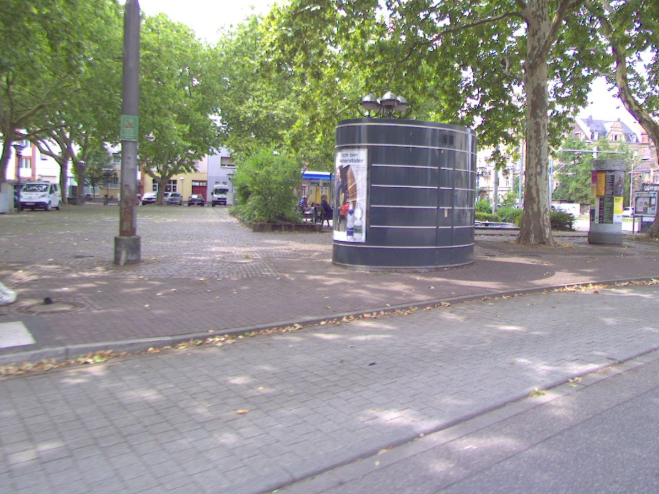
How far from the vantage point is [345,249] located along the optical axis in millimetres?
10483

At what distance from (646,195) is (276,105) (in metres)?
38.1

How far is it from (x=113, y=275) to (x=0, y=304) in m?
2.33

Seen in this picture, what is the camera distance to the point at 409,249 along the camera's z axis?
10229 mm

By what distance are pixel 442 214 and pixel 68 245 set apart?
8565 mm

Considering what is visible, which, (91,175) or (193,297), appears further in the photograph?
(91,175)

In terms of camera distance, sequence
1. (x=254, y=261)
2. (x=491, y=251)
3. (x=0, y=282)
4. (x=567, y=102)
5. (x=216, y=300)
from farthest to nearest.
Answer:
1. (x=567, y=102)
2. (x=491, y=251)
3. (x=254, y=261)
4. (x=0, y=282)
5. (x=216, y=300)

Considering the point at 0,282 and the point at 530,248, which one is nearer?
the point at 0,282

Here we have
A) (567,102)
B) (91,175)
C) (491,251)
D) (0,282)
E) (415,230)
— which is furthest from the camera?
(91,175)

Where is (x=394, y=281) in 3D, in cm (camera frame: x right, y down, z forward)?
(112, 56, 940)

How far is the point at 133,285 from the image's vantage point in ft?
26.8

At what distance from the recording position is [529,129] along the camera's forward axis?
15961 mm

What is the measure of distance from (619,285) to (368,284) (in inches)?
202

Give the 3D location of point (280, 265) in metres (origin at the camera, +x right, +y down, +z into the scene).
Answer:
(-0.92, 0.32, 10.51)

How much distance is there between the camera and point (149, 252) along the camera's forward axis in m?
12.0

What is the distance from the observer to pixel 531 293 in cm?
922

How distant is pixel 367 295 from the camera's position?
8.21 metres

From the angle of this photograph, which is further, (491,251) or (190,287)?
(491,251)

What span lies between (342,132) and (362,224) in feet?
5.74

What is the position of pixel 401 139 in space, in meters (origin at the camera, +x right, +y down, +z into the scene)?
(1.34, -1.92, 10.01)

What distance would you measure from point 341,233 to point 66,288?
15.9 feet

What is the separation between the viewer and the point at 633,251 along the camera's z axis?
591 inches

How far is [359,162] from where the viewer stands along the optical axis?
10211 millimetres
